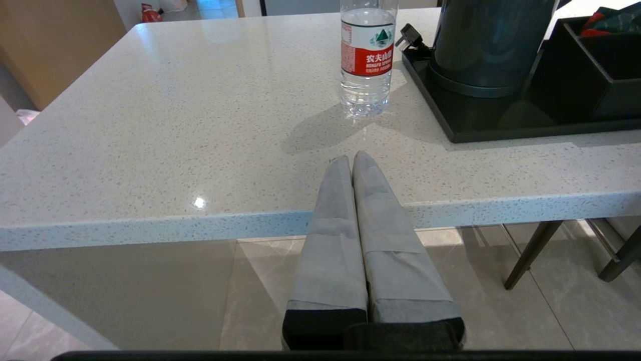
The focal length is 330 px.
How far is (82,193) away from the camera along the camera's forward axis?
324mm

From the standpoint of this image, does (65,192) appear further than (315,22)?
No

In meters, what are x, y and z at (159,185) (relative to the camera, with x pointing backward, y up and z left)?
(-0.329, 0.000, 0.162)

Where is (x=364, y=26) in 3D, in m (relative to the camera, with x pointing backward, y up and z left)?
(-0.316, 0.156, -0.045)

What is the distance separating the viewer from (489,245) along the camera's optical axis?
128.3 cm

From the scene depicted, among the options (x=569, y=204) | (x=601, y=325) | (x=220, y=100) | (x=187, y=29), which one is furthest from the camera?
(x=601, y=325)

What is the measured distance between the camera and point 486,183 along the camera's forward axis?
30.6 centimetres

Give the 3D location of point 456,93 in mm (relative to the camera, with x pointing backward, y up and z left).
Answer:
(-427, 122, -184)

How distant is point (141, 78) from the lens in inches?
19.02

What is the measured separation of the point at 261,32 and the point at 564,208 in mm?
531

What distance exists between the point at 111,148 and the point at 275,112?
194mm

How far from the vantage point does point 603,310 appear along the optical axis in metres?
1.069

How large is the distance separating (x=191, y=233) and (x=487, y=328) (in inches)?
44.05

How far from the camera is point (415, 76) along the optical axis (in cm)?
44.0

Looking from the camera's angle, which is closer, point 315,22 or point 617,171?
point 617,171

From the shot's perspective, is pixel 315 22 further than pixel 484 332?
No

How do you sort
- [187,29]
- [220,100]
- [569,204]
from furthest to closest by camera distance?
[187,29]
[220,100]
[569,204]

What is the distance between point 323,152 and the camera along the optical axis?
0.345 m

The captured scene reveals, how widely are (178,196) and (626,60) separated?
21.99 inches

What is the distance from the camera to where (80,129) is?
0.400 metres

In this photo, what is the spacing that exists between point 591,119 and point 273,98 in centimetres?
37.7

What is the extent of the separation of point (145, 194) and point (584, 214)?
434 mm

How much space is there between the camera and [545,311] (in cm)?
109.2
